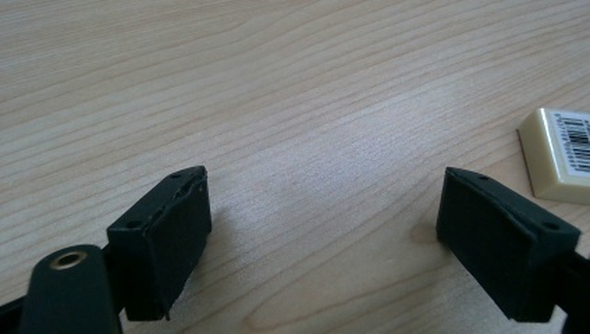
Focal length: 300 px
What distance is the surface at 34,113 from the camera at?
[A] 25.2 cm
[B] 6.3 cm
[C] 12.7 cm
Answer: C
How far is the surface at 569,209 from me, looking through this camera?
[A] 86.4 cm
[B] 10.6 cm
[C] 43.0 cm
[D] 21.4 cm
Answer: B
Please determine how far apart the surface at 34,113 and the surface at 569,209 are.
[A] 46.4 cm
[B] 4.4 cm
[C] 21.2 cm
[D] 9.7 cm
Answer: C
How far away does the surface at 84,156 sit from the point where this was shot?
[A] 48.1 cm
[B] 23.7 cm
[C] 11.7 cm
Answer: C
